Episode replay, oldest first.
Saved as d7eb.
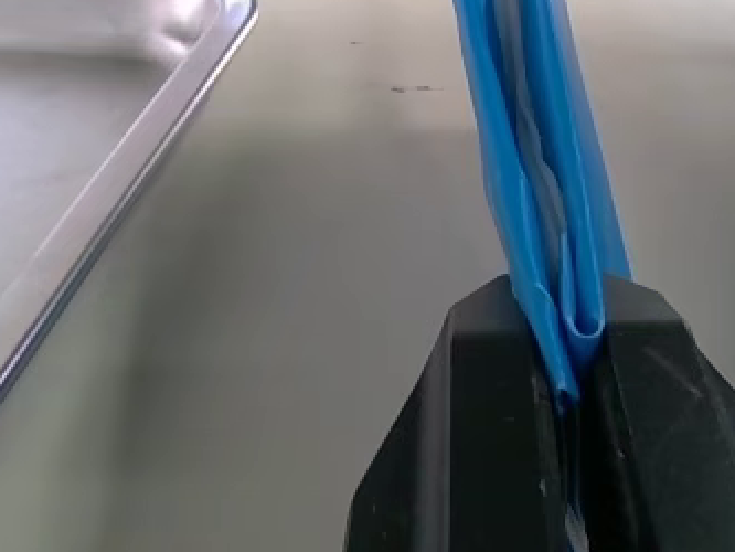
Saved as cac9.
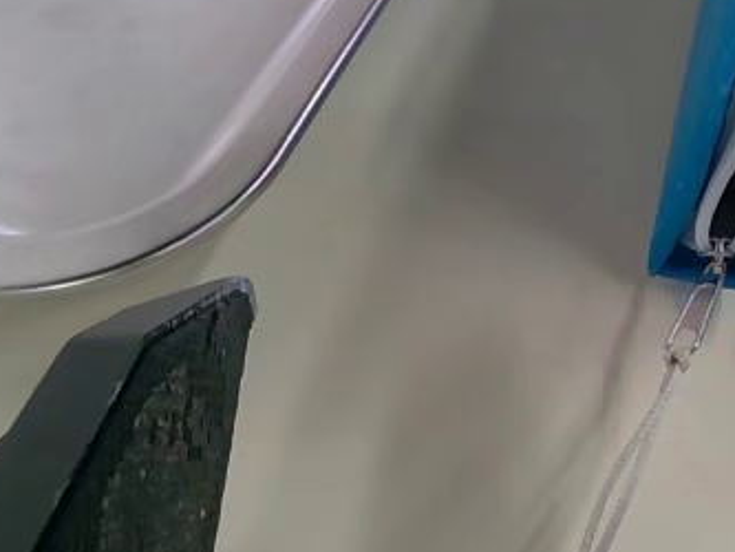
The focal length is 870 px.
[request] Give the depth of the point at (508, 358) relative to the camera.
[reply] It's roughly 6.5 in from the lens.
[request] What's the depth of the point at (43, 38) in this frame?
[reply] 9.0 in.
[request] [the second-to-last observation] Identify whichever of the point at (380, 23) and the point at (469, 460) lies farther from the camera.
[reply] The point at (380, 23) sits farther back.
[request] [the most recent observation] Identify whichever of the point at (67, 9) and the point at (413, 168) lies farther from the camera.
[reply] The point at (67, 9) is more distant.
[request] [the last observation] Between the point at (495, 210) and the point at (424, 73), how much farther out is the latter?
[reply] The point at (424, 73) sits 1.1 in further back.
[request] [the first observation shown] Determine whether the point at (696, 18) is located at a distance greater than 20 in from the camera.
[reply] no
